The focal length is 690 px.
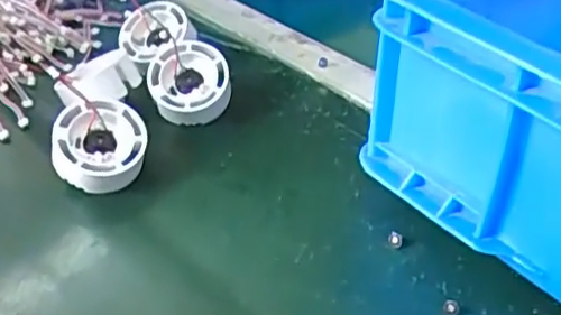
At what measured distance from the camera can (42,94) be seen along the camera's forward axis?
50.5 centimetres

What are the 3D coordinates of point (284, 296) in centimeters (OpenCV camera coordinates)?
(0.2, 7.4, 37.0)

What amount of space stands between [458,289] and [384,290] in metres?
0.04

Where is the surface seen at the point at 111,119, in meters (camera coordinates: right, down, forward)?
(-0.104, -0.024, 0.430)

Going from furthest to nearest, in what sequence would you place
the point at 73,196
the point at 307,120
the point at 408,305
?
the point at 307,120
the point at 73,196
the point at 408,305

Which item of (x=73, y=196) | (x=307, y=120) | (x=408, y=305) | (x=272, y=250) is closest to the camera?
(x=408, y=305)

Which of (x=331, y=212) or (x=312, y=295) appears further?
(x=331, y=212)

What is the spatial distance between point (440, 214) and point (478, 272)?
3.6 centimetres

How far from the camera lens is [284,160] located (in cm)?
45.7

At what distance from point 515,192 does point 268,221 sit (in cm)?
14.6

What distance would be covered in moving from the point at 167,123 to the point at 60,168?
8.5cm

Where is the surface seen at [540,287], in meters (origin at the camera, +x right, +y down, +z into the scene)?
(0.129, 0.065, 0.343)

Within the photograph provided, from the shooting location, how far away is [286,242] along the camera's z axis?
1.305 ft

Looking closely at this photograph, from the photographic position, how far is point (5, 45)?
1.762ft

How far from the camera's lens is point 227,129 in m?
0.48

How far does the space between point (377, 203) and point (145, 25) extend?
242 millimetres

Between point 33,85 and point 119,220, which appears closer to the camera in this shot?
point 119,220

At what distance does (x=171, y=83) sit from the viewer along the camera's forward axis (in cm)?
47.5

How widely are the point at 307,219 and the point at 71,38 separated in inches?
10.32

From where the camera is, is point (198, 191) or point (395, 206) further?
point (198, 191)

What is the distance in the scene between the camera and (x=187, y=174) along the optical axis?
0.45m

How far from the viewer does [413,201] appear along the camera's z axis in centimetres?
38.2

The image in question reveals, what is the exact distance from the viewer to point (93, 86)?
47.4 cm
